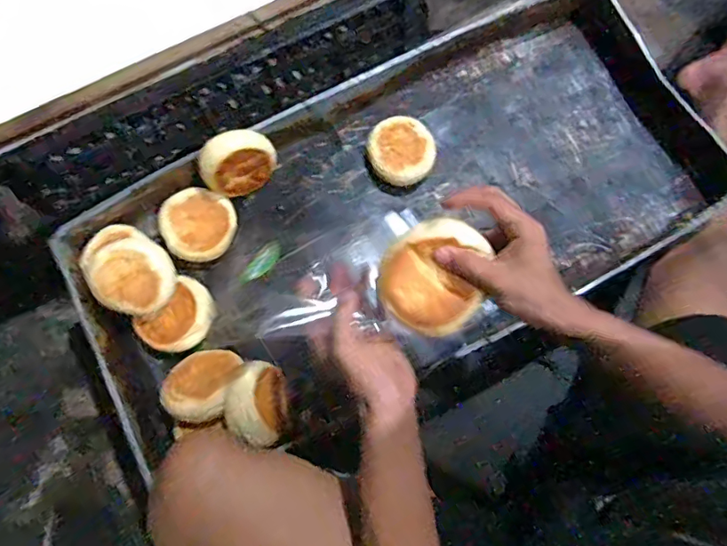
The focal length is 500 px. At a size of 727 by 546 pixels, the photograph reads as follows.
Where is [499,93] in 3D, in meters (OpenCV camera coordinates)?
(0.203, -0.268, 0.739)

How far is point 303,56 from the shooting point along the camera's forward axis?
27.15 inches

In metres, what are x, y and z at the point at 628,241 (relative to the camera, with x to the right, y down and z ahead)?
(0.364, -0.043, 0.679)

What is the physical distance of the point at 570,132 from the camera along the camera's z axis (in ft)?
2.380

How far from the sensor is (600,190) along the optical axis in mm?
705

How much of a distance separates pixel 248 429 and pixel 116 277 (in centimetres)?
24.5

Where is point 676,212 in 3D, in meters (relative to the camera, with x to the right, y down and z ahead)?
(0.436, -0.085, 0.686)

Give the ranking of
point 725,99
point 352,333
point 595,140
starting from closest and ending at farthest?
1. point 352,333
2. point 595,140
3. point 725,99

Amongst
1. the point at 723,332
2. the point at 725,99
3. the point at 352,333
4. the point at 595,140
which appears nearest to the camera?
the point at 352,333

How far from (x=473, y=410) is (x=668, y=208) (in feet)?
1.498

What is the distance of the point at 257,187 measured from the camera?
0.690 metres

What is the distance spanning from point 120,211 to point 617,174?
27.22 inches

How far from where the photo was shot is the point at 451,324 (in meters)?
0.425

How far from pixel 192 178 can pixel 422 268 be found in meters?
0.422

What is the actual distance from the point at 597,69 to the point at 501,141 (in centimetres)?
18.8

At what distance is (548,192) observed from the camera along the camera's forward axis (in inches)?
27.73

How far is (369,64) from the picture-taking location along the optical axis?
697 mm

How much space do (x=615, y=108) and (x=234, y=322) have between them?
0.621 metres

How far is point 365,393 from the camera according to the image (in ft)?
1.294

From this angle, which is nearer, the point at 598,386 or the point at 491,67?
the point at 598,386

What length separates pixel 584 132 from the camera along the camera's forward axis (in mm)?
724

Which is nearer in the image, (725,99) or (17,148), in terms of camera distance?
(17,148)

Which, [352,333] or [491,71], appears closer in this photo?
[352,333]
